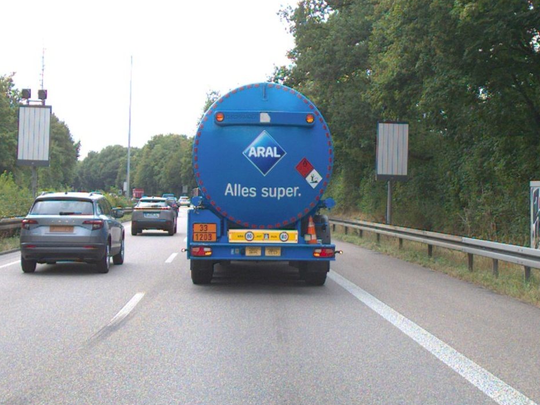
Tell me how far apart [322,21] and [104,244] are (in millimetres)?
29703

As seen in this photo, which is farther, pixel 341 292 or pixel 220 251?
pixel 341 292

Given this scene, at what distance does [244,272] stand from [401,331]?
31.0 feet

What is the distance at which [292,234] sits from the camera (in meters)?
14.8

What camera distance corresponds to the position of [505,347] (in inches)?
385

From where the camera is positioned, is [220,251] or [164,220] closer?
[220,251]

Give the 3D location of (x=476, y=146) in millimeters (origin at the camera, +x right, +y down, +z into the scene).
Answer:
(7547, -1945, 34309)

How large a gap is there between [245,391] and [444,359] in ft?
7.77

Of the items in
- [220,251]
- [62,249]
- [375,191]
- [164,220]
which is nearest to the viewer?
[220,251]

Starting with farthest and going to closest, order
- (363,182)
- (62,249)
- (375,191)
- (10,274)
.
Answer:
(363,182) → (375,191) → (10,274) → (62,249)

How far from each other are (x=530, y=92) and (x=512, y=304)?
13.1 m

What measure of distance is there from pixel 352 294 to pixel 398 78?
12.6m

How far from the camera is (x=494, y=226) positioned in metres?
30.9

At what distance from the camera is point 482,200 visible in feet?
103

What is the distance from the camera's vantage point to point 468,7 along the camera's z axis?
19437 mm

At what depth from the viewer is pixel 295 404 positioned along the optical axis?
6819 mm

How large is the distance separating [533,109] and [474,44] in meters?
4.66

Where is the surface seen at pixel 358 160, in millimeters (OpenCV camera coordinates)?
(5462, -2507, 58399)

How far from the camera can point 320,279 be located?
1624 cm

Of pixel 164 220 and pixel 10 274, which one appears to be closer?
pixel 10 274

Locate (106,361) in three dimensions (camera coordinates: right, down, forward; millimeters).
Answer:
(-1482, 1373, 8501)

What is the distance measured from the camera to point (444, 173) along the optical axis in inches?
1472

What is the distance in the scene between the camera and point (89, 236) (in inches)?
701
